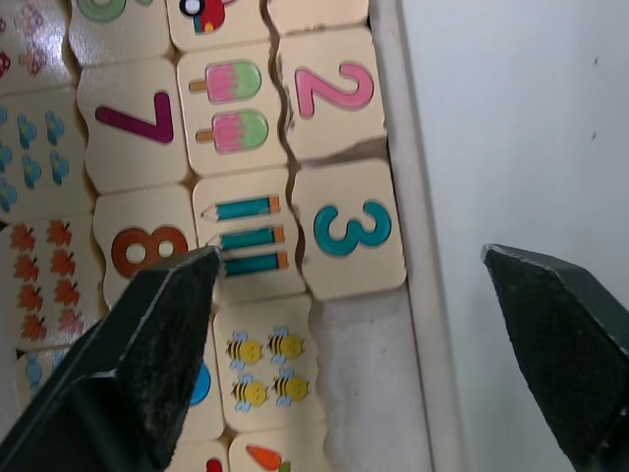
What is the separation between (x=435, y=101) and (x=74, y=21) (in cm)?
10.5

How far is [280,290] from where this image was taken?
0.106 metres

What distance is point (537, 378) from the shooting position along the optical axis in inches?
3.17

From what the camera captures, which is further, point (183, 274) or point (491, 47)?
point (491, 47)

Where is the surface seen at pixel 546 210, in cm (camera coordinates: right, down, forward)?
(6.7, -0.6, 10.9)

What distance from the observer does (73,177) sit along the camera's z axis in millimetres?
107

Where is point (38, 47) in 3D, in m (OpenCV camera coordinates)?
(-0.078, -0.052, 0.107)

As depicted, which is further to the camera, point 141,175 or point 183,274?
point 141,175

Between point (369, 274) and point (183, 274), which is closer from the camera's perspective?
point (183, 274)

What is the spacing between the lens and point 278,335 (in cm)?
10.6

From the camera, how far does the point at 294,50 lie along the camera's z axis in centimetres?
10.5

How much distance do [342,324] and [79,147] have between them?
8.9 cm

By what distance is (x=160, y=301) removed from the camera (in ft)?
0.220

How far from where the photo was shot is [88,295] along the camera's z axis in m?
0.107

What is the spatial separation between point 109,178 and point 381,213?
7.6 centimetres

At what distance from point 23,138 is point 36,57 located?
0.023m

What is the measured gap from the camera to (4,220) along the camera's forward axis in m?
0.108

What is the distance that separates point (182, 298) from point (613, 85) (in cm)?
13.0

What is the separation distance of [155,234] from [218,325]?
3.1 cm

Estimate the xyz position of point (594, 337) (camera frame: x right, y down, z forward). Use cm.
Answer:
(4.7, 1.8, 6.3)

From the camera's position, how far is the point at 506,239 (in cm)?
10.9
